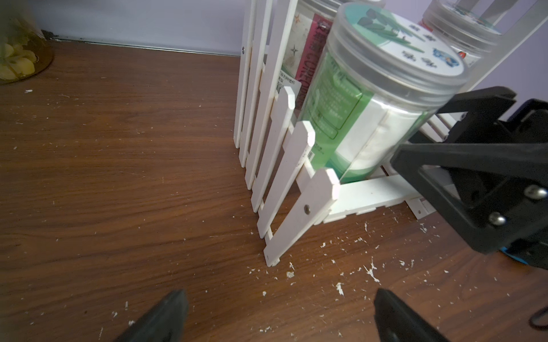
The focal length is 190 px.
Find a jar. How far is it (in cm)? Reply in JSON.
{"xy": [389, 74], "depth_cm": 10.0}
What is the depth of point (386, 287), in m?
0.266
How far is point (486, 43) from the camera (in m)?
0.198
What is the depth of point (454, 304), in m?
0.280
